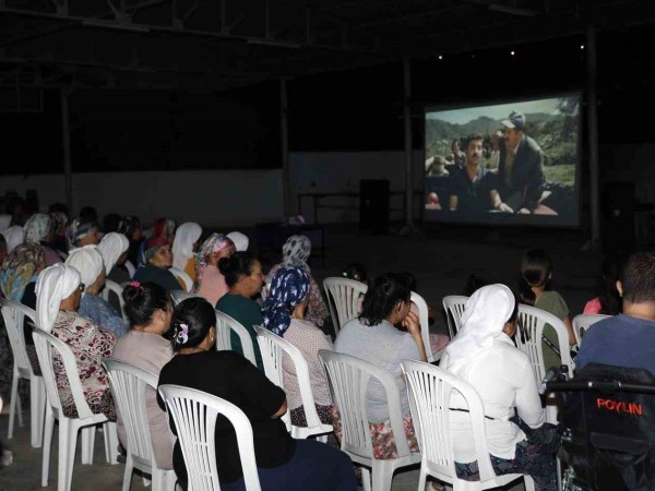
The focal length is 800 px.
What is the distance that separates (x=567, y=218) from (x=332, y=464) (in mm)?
10636

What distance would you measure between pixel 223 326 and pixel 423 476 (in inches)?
57.8

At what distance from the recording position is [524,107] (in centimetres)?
1330

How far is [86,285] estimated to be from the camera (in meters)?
4.55

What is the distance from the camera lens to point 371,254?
13.9m

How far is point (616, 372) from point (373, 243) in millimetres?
13194

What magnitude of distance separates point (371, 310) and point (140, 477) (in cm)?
156

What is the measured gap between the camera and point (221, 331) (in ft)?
13.9

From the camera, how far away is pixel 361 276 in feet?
17.8

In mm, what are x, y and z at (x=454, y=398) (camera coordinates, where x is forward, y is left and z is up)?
(2988, -473, -570)

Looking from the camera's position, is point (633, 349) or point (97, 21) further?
point (97, 21)

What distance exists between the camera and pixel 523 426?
121 inches

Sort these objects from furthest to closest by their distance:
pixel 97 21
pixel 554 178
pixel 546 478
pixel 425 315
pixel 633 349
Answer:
pixel 554 178, pixel 97 21, pixel 425 315, pixel 546 478, pixel 633 349

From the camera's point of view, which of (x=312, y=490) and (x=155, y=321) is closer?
(x=312, y=490)

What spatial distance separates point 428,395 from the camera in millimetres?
3006

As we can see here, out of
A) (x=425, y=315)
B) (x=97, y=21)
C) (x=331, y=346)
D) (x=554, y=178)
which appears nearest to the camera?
(x=331, y=346)

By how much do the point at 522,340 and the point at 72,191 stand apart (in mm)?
17054

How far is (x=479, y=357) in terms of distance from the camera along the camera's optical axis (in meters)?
2.98

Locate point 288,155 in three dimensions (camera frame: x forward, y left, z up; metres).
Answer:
(20.30, 0.98, 2.27)

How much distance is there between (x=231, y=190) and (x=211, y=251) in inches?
637

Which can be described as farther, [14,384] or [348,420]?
[14,384]

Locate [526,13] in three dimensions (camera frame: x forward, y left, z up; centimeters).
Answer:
(1083, -268, 312)

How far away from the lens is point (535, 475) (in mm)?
3068
